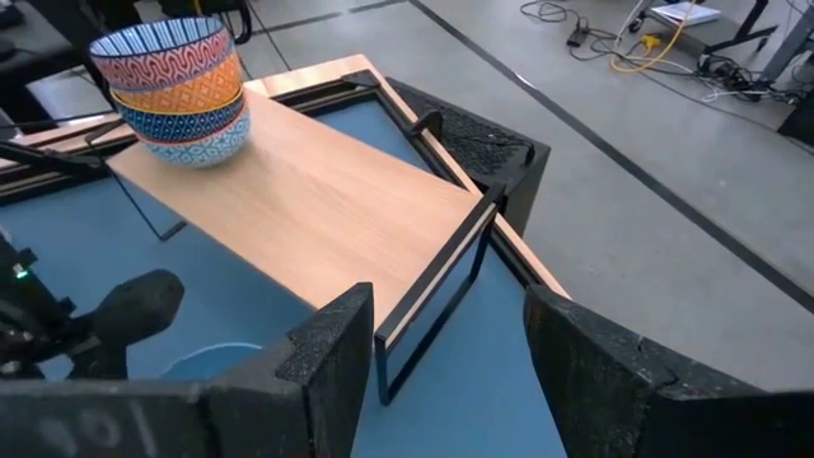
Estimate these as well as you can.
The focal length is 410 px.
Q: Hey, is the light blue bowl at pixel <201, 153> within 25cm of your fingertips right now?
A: No.
